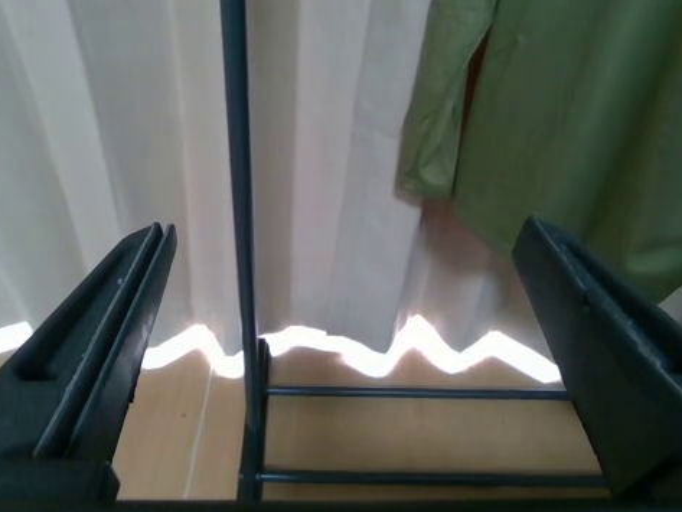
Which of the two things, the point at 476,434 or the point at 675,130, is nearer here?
the point at 675,130

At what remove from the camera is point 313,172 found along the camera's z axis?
702 mm

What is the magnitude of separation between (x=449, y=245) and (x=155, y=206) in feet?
1.526

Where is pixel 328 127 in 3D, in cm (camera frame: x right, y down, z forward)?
(-2.0, -18.0, 65.3)

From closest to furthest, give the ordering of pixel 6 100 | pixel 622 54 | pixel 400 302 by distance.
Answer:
pixel 622 54 → pixel 6 100 → pixel 400 302

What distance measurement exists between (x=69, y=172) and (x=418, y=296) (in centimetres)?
60.5

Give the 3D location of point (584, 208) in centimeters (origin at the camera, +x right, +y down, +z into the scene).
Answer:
(25.9, -5.1, 51.5)

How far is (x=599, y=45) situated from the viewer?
0.430 meters

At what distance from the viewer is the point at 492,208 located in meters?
0.572

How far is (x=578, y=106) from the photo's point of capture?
1.508 ft

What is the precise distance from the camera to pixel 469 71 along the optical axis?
0.523 m

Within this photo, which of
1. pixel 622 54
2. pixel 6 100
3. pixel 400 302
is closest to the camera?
pixel 622 54

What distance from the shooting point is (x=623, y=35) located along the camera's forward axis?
41.5 cm

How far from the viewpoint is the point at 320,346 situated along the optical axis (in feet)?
3.029

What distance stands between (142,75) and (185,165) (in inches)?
5.17

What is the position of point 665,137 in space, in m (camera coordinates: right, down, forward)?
(0.289, -0.106, 0.433)

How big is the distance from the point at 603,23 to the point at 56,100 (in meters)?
0.619

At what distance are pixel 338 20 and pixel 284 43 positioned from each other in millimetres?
70

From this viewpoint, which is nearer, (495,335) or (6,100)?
(6,100)

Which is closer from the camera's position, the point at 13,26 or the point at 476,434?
the point at 13,26

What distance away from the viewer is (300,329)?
0.924 metres

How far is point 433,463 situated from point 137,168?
64.5 cm

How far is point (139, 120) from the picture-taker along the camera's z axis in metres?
0.590
